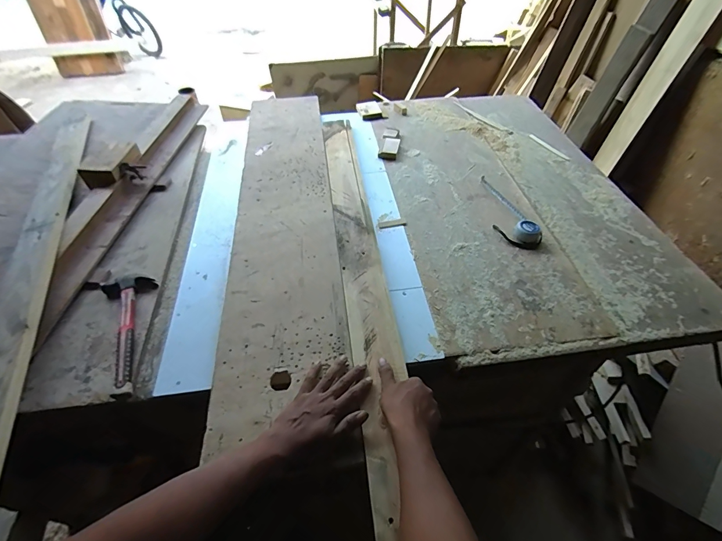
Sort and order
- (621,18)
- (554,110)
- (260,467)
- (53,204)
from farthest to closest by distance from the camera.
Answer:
(554,110) → (621,18) → (53,204) → (260,467)

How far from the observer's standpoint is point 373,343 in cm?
66.2

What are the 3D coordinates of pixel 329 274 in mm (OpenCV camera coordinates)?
(-65, 8, 777)

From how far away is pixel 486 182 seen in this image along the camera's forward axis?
3.350 ft

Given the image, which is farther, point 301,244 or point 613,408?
point 613,408

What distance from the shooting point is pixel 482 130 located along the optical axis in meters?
1.196

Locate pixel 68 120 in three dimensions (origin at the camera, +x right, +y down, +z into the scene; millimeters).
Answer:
(-923, -474, 1196)

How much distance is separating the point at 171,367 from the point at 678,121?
1.818 meters

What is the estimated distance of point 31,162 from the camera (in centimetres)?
104.4

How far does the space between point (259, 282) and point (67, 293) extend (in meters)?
0.377

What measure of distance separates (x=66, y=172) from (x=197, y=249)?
434 millimetres

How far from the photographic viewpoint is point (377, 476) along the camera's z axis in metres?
0.518

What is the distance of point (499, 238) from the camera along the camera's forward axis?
2.849 feet

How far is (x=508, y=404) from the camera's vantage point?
33.59 inches

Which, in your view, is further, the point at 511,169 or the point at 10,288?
the point at 511,169

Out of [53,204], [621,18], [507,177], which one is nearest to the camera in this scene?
[53,204]

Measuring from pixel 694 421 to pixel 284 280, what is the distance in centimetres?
130.6

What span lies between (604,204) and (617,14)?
3.829 ft

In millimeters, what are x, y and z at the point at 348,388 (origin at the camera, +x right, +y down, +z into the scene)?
(-19, 182, 584)

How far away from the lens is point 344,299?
0.732 metres

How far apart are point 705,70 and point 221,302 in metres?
1.690

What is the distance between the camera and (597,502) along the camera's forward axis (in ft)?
3.977

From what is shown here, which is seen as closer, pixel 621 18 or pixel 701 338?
pixel 701 338
